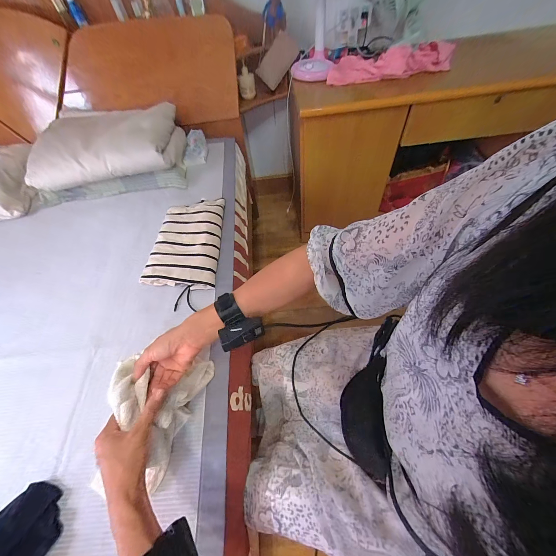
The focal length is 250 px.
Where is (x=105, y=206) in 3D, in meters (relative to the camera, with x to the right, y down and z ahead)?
(-0.646, -0.267, 0.923)

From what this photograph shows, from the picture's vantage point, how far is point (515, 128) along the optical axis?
904 mm

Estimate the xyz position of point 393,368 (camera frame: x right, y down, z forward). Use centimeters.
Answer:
(15.8, 12.4, 33.6)

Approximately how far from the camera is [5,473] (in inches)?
19.56

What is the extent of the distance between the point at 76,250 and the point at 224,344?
30.65 inches

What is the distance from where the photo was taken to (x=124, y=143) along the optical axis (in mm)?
829

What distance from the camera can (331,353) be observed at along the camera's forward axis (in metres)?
0.564

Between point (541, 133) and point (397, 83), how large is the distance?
0.999m

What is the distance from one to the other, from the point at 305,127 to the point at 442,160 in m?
0.751

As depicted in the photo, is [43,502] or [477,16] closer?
[43,502]

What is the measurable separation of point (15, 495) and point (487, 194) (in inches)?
34.52

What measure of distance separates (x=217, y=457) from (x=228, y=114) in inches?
51.54

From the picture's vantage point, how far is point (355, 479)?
0.444 meters

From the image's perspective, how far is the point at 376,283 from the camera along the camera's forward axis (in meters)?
0.320

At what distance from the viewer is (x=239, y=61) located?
41.25 inches

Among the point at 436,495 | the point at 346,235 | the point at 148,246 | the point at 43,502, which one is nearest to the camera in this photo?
the point at 436,495

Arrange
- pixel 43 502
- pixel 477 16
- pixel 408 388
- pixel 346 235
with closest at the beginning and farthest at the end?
pixel 408 388 → pixel 346 235 → pixel 43 502 → pixel 477 16

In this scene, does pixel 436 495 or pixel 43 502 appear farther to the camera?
pixel 43 502

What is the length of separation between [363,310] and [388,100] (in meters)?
0.811

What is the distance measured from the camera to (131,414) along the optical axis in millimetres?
366

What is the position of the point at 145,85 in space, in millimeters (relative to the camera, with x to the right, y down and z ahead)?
(-516, -754, 961)

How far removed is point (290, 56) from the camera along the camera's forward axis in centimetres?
111.2
